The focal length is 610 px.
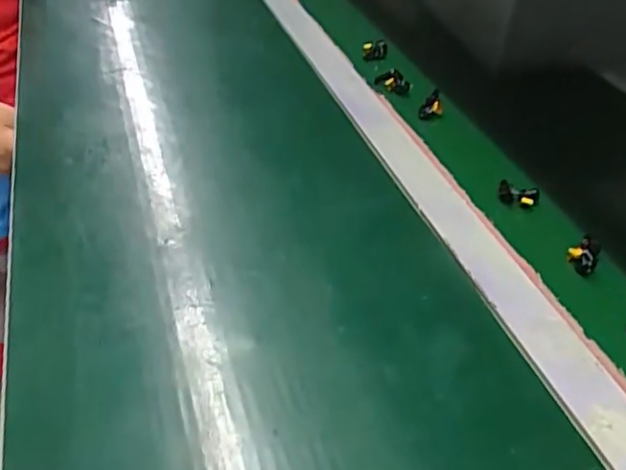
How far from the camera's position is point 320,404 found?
0.344m

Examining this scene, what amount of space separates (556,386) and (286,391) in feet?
0.525

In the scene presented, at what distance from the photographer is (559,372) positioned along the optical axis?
14.49 inches

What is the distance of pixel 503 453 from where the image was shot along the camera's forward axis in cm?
33.0

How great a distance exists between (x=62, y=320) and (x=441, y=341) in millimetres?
235

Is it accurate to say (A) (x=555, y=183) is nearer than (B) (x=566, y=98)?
No

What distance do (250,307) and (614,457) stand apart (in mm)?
225

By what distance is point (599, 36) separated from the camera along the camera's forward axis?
71.2 centimetres

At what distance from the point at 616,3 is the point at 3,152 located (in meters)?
0.677

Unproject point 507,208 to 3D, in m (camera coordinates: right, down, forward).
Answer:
(0.165, -0.022, 0.517)

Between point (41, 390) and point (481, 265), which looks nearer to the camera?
point (41, 390)

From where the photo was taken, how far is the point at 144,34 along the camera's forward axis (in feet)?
2.340

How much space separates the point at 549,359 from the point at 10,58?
0.772m

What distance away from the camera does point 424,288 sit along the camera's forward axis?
41.1 cm

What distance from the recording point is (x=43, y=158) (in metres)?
0.502

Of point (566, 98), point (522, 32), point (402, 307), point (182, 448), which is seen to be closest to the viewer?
point (182, 448)

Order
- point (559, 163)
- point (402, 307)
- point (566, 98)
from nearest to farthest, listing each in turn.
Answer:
point (402, 307)
point (566, 98)
point (559, 163)

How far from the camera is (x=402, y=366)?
0.368 metres

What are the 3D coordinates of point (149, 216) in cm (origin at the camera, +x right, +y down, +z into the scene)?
(-12.2, -1.4, 45.4)

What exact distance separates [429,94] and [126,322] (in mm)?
390

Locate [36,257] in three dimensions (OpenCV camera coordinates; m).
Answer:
(-0.182, 0.015, 0.404)

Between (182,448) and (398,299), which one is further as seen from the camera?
(398,299)

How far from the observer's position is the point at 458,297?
40.8 cm
